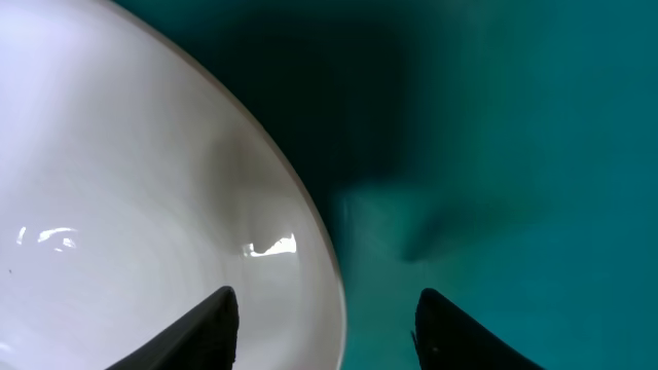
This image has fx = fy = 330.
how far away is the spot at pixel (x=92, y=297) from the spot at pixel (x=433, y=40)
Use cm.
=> ~14.2 cm.
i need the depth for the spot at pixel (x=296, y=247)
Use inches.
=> ~4.2 in.
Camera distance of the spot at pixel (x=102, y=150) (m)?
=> ~0.098 m.
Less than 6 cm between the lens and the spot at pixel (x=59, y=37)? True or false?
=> False.
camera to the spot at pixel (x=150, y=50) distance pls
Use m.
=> ~0.087 m.
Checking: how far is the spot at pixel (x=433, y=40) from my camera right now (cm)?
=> ~8.6 cm.
